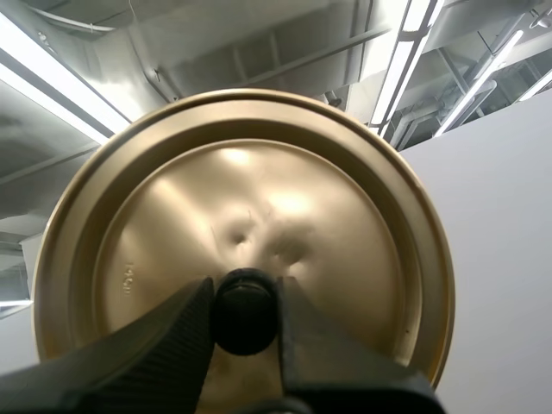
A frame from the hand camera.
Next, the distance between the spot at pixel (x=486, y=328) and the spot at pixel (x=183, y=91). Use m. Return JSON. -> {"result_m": 2.21}
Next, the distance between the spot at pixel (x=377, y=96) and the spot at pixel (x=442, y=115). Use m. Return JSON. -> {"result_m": 1.90}
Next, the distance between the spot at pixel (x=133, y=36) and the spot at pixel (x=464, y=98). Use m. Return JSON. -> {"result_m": 3.53}
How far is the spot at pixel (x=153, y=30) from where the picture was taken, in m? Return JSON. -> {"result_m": 1.84}
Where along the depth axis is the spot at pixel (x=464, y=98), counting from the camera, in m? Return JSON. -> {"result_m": 3.81}
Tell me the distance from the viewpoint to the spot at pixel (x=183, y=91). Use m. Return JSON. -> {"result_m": 2.22}
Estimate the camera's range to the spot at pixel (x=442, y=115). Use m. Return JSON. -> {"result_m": 4.49}
